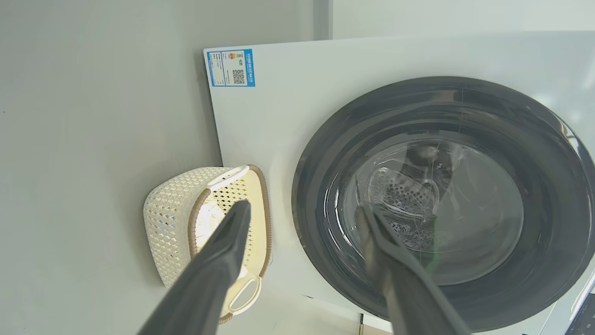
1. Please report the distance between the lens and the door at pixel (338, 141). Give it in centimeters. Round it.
48
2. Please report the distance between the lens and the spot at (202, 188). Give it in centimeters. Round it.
45
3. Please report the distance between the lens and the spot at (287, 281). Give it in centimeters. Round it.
69
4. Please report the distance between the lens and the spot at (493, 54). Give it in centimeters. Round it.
36
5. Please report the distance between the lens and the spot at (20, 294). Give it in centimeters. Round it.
36
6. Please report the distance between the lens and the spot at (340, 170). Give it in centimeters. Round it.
53
